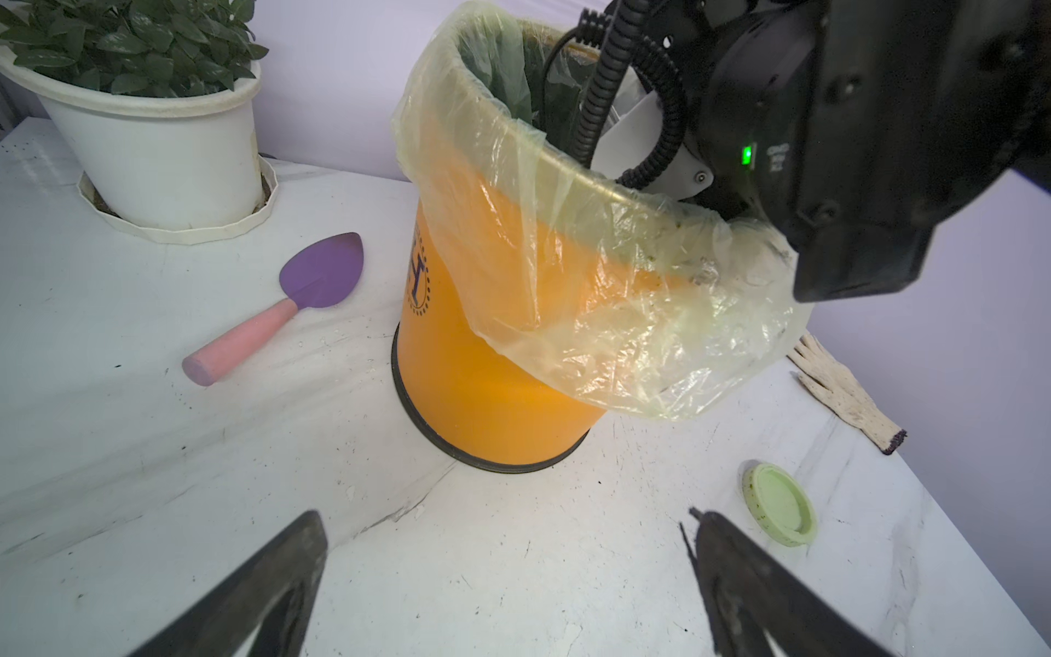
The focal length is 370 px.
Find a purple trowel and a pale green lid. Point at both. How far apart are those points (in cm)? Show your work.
Purple trowel: pixel (319, 277), depth ≈ 39.1 cm
Pale green lid: pixel (775, 498), depth ≈ 41.5 cm
Gap across the image ≈ 55.1 cm
Depth gap = 41.5 − 39.1 = 2.4 cm
Total distance = √(gap across the image² + depth gap²) = √(55.1² + 2.4²) = 55.2 cm
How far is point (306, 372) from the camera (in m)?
0.335
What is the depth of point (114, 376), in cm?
28.4
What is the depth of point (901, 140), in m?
0.087
